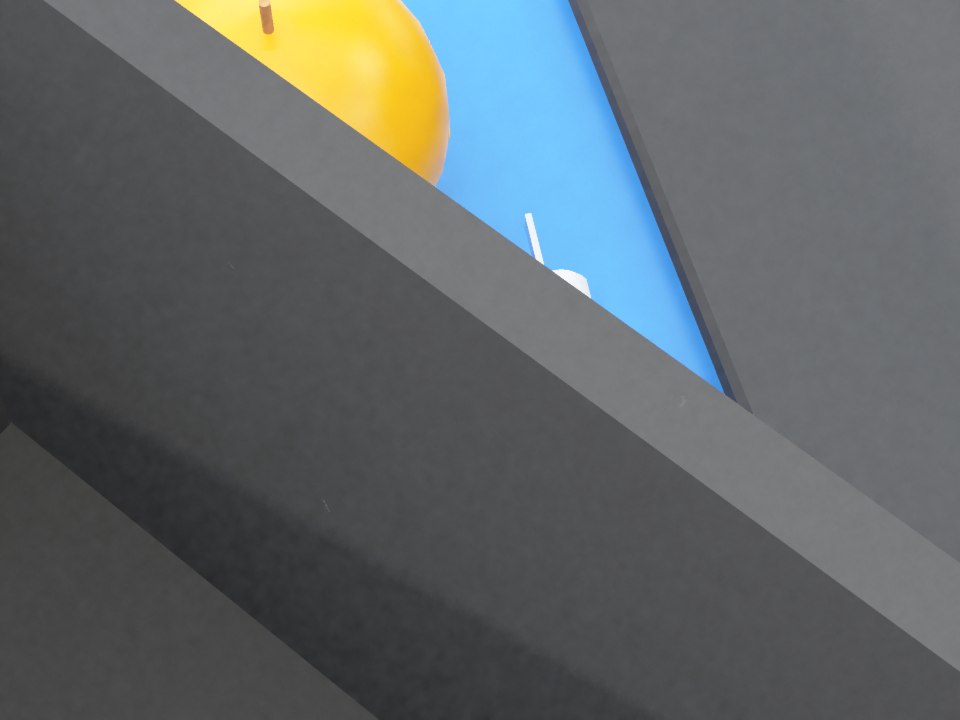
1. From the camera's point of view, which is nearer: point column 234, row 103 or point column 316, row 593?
Point column 234, row 103
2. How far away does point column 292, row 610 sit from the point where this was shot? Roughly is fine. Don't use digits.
Fifty-three centimetres
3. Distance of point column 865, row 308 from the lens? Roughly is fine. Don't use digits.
Fifty-eight centimetres
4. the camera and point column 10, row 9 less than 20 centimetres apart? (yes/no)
No
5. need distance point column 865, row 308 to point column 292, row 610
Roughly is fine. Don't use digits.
Fifteen centimetres
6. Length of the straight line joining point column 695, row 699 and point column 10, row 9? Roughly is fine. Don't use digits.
Fifteen centimetres
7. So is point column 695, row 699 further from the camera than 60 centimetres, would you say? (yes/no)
No
